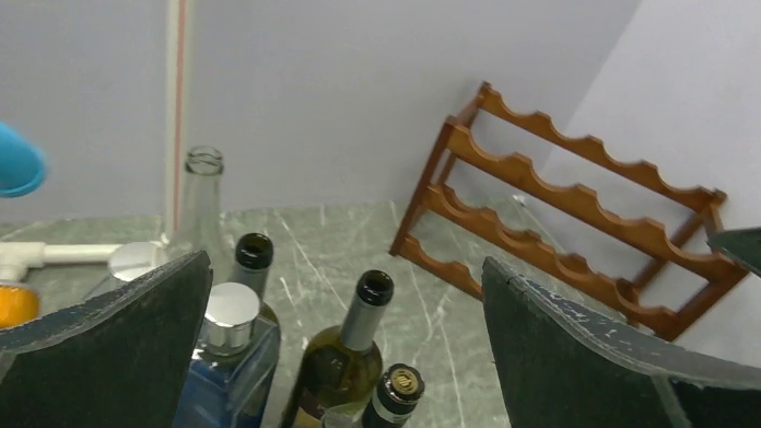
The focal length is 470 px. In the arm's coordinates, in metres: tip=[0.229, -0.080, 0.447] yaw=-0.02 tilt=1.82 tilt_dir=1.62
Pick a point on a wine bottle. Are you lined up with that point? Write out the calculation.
Wine bottle: pixel (340, 360)
Where the gripper would land if lowered vertically: below the image
Gap right in the image ≈ 0.047 m
Gap up in the image ≈ 0.132 m
Image right, in the arm's axes = (cos(yaw), sin(yaw)) = (cos(-0.02), sin(-0.02)) = (1.000, -0.020)
Image up, in the arm's axes = (-sin(yaw), cos(yaw)) = (0.020, 1.000)
Move = gap right · image right + gap up · image up = 0.047 · (1.000, -0.020) + 0.132 · (0.020, 1.000) = (0.050, 0.131) m
Goal = tip + move = (0.229, -0.080) + (0.050, 0.131) = (0.279, 0.051) m
Distance to move = √(0.050² + 0.131²) = 0.140 m
Lined up (within 0.02 m)? 0.140 ≥ 0.02, so no
